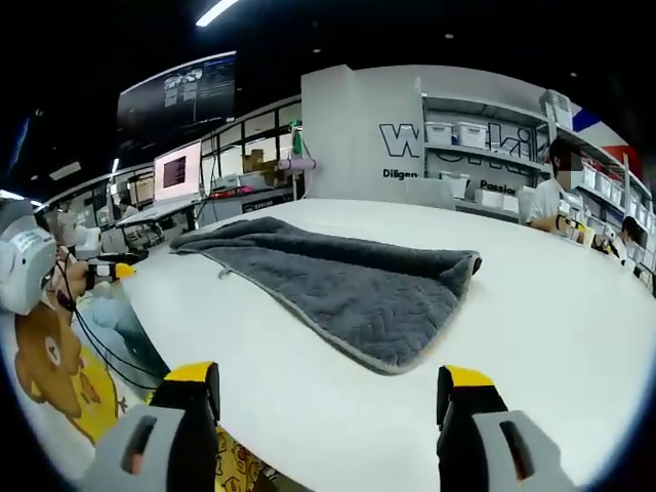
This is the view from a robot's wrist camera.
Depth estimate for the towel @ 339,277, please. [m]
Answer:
0.343
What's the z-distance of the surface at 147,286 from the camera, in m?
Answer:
0.343
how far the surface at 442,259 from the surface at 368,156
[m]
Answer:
2.710
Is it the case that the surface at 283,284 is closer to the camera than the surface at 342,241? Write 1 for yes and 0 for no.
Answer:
1
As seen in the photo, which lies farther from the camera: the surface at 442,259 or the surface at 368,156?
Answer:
surface at 368,156
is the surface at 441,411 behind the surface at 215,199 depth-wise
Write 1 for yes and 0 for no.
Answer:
0
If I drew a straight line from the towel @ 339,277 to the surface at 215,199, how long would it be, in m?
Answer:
2.641
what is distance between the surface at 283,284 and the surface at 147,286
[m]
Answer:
0.323
